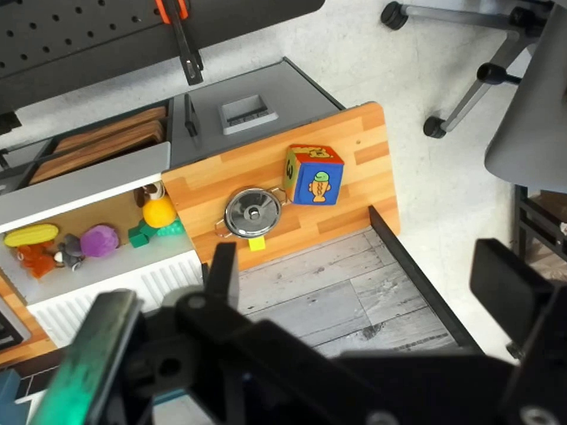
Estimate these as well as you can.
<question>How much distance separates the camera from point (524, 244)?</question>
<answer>162.7 cm</answer>
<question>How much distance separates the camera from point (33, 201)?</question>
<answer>78.7 cm</answer>
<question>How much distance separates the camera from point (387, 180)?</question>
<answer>79.2 cm</answer>
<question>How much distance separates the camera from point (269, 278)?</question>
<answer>80.5 cm</answer>
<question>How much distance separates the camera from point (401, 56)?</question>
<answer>125.4 cm</answer>
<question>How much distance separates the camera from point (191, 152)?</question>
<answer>80.0 cm</answer>
